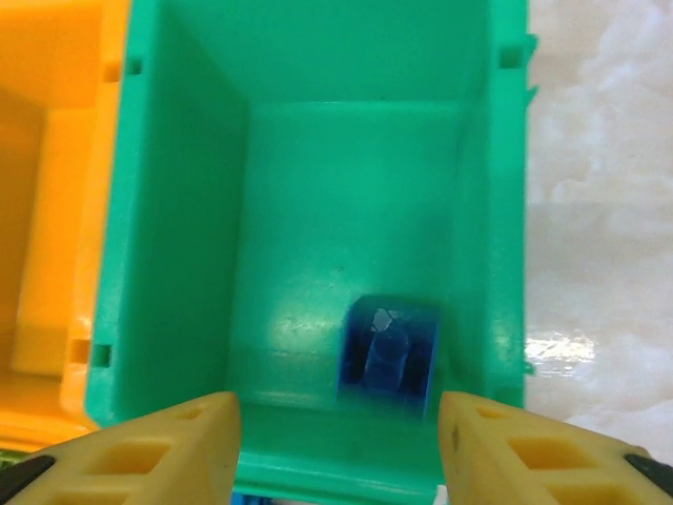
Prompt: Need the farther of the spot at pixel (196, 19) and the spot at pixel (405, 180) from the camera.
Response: spot at pixel (405, 180)

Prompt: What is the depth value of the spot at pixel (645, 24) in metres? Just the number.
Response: 0.178

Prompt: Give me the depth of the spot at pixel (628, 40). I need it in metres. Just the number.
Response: 0.179

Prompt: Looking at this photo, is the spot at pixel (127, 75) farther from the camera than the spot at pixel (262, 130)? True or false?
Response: false

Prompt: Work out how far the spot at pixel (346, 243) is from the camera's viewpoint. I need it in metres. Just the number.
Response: 0.190

